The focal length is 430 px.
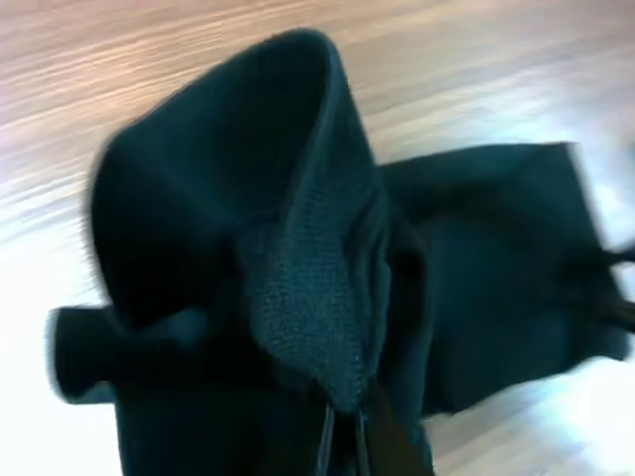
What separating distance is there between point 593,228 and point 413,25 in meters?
0.20

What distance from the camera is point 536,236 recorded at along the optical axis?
0.974ft

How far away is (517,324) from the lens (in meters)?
0.28

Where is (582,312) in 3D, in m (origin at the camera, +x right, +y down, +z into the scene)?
(0.185, 0.052, 0.285)

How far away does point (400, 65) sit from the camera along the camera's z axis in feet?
0.99

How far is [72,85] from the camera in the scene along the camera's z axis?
264 mm

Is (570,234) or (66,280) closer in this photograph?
(66,280)

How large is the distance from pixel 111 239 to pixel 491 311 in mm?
235

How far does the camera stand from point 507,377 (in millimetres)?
283

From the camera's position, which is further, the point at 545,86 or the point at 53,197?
the point at 545,86

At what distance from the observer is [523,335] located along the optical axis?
0.931 ft

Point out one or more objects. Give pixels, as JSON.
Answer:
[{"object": "fabric", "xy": [308, 265]}]

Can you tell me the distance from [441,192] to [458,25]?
131 millimetres

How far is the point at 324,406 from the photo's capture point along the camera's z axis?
74 millimetres

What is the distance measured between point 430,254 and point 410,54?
145 mm

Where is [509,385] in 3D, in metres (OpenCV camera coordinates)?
(0.133, 0.102, 0.286)

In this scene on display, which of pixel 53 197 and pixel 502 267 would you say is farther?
pixel 502 267

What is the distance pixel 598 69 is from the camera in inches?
13.02
